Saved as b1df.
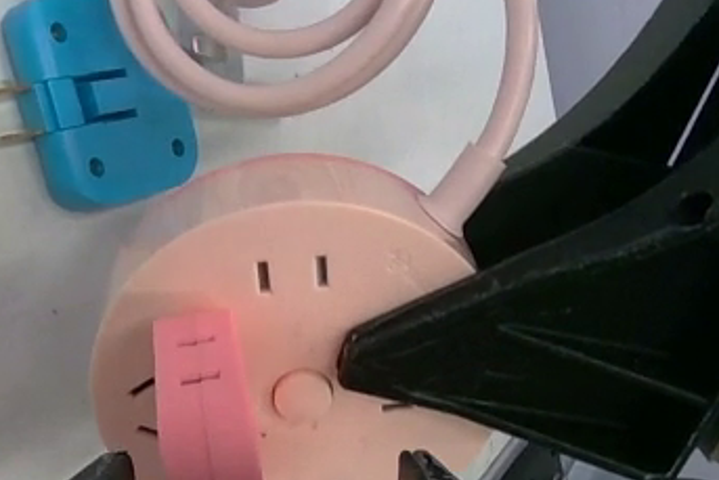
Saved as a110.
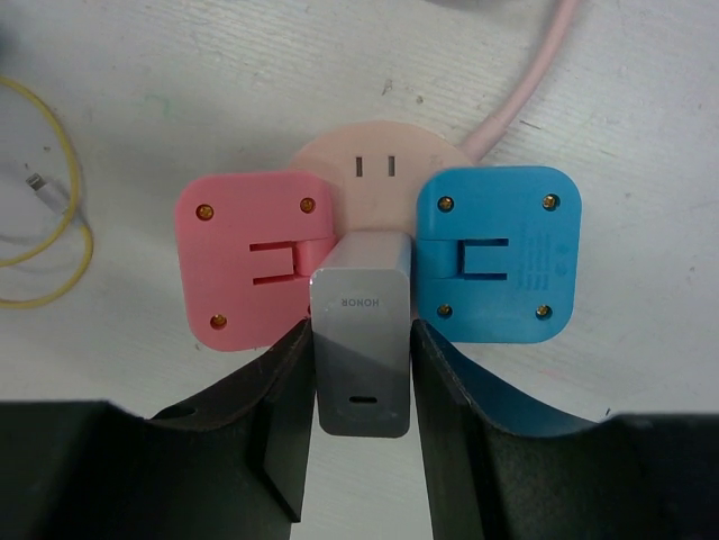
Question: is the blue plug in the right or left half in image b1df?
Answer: left

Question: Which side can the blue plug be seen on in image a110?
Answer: right

